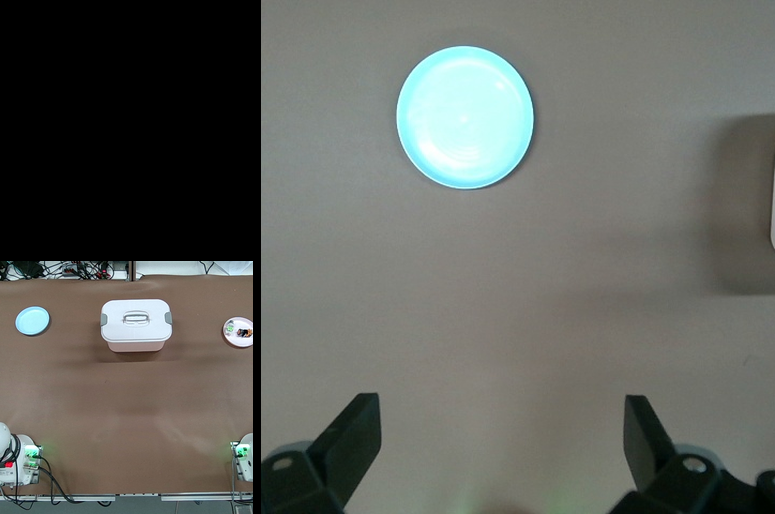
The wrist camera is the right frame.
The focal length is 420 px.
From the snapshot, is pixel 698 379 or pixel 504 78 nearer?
pixel 504 78

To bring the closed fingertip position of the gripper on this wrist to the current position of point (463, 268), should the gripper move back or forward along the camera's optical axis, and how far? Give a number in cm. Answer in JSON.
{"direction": "forward", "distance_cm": 44.6}

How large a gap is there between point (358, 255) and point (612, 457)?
1.648 feet

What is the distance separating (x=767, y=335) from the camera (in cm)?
61.2

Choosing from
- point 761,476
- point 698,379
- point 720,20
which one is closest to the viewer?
point 761,476

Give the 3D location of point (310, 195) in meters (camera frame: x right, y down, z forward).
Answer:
(-0.297, -0.088, 0.599)

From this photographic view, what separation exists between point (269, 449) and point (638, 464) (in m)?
0.73

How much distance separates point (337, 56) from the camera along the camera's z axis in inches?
22.38

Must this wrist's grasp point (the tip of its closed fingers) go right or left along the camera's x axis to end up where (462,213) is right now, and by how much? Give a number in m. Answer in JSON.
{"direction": "left", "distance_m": 0.074}

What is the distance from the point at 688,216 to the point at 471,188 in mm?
311

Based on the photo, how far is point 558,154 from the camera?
1.904 ft

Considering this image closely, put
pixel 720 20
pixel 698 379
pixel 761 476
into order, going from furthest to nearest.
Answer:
pixel 698 379
pixel 720 20
pixel 761 476

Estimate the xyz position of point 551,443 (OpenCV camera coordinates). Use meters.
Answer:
(0.053, 0.296, 0.650)

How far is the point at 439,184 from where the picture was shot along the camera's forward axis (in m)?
0.59

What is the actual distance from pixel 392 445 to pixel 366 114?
0.50 meters

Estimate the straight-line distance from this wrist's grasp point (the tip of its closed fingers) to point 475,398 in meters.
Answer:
0.51

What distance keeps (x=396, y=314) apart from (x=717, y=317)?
0.48 metres

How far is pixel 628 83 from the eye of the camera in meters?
0.56

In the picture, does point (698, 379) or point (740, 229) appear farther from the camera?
point (698, 379)

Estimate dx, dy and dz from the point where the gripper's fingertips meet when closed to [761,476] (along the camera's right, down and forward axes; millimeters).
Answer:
(67, -10, -64)

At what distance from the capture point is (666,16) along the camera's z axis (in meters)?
0.55

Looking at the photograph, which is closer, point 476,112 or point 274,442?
point 476,112

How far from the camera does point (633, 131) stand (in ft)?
1.88

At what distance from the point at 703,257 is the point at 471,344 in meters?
0.37

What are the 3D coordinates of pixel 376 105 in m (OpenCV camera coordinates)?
(-0.194, -0.209, 0.577)

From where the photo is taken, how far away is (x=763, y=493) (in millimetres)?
93

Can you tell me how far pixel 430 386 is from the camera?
0.64 m
